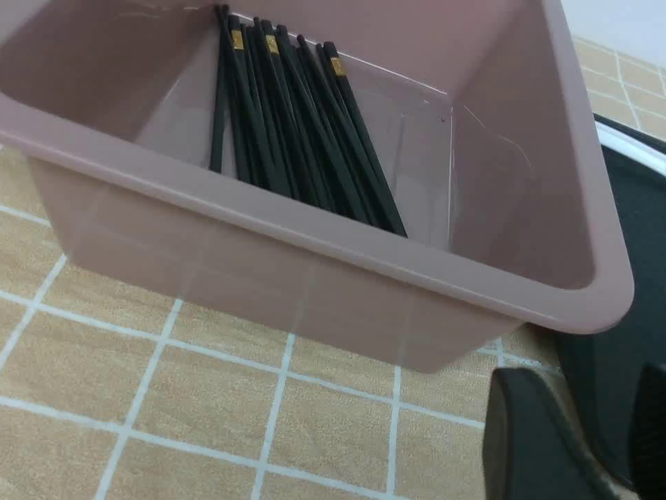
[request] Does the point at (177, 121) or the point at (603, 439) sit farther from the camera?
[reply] The point at (177, 121)
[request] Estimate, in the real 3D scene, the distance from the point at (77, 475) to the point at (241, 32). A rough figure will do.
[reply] 29 centimetres
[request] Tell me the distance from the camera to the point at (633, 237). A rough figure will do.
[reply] 37 centimetres
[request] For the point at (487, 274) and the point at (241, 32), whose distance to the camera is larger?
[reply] The point at (241, 32)
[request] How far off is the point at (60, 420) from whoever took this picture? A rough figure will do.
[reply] 21 centimetres
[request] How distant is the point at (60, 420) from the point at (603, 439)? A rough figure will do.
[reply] 21 centimetres
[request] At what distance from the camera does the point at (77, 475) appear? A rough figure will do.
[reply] 20 centimetres
